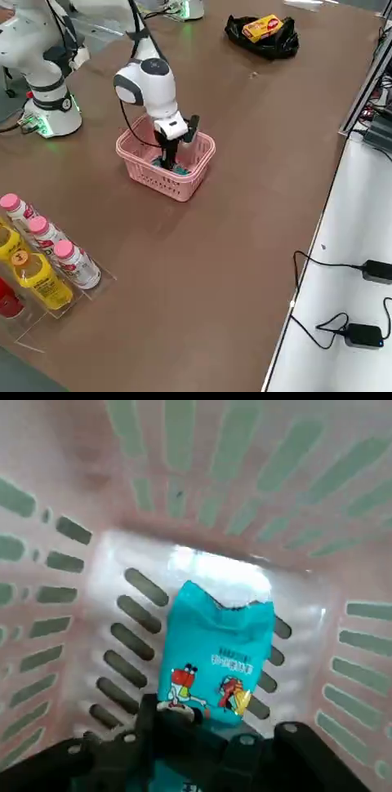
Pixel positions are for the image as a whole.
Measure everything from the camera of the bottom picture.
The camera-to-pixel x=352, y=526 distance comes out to 131 mm.
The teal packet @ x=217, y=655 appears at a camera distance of 150 mm.
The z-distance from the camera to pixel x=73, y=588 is 173 mm.
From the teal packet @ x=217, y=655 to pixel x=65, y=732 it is 121 mm.
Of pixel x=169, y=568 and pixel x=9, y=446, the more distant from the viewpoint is pixel x=169, y=568.
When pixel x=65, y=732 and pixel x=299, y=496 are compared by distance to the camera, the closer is pixel x=299, y=496.
